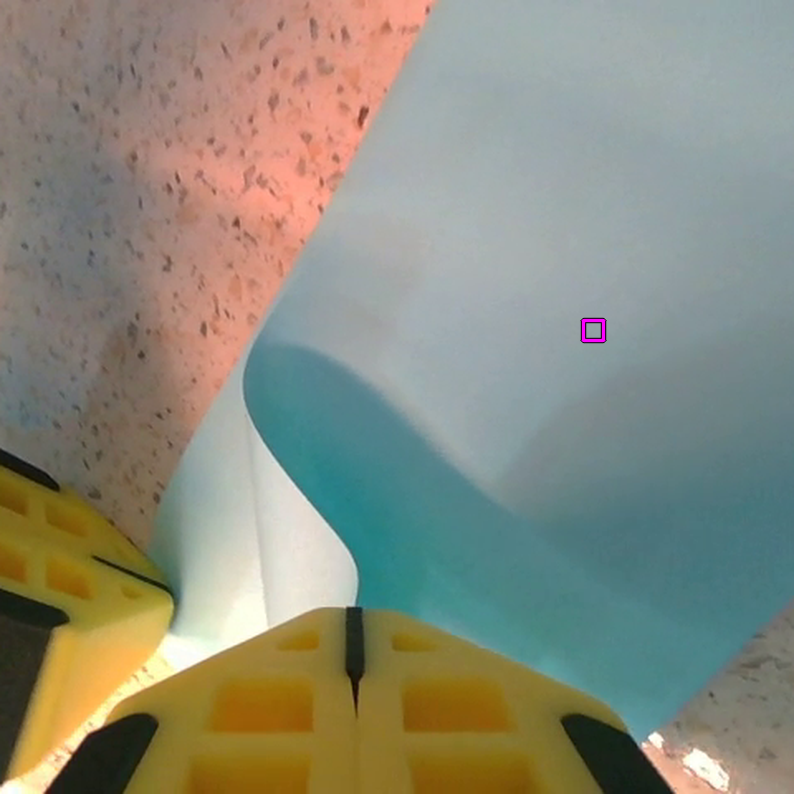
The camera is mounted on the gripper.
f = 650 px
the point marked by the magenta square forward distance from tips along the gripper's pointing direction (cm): 2.7
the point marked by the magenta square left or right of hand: right
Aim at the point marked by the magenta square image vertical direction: up
